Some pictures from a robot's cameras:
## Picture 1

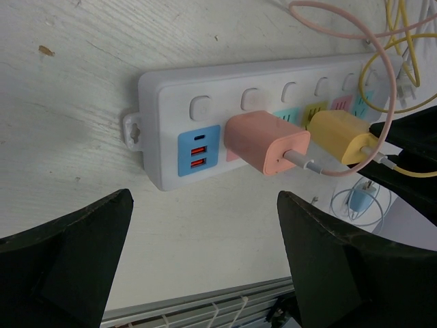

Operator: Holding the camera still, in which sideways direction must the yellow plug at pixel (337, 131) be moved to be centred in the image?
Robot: left
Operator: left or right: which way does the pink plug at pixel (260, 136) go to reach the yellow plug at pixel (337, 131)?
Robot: right
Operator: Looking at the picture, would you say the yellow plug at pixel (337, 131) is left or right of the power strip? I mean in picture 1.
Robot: right
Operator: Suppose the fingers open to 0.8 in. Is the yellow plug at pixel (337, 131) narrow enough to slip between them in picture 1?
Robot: no
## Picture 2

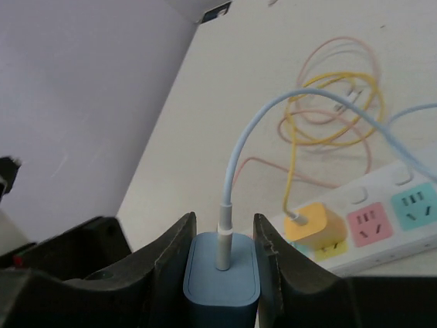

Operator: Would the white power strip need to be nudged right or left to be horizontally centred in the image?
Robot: left
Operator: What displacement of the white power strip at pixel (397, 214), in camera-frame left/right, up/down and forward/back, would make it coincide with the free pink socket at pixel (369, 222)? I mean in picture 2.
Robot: left: 0.7 in, then down: 0.3 in, then forward: 0.6 in
